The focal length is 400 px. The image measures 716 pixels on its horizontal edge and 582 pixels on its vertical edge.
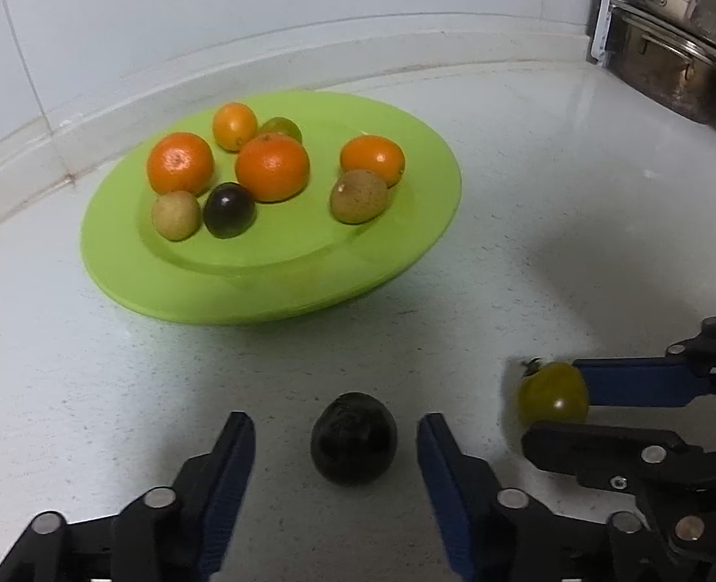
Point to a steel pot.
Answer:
(667, 65)

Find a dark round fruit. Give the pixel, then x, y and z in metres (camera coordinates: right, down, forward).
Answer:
(354, 438), at (-0.001, 0.042, 0.111)

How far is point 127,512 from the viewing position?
0.061 meters

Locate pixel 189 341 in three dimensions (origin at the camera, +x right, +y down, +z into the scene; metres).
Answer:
(-0.072, 0.021, 0.161)

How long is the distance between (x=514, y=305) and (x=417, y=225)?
0.057m

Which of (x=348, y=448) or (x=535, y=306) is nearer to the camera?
(x=348, y=448)

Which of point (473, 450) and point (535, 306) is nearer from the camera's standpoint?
point (473, 450)

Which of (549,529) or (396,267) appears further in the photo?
(396,267)

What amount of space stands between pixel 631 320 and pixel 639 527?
0.140m

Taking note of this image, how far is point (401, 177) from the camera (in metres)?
0.215

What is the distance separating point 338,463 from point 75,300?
0.550 ft

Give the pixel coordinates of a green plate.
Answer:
[393,262]

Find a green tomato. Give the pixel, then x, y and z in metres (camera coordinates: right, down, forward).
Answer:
(552, 394), at (0.064, 0.033, 0.118)

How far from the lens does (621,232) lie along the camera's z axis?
0.211 m

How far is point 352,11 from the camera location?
12.32 inches

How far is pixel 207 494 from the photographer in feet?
0.238

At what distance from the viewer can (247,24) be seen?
0.276 metres

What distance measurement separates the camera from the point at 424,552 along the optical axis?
10.7 cm

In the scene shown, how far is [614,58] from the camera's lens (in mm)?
453

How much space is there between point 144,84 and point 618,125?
44.4 cm

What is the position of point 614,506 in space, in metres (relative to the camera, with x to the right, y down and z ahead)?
(0.097, 0.077, 0.111)
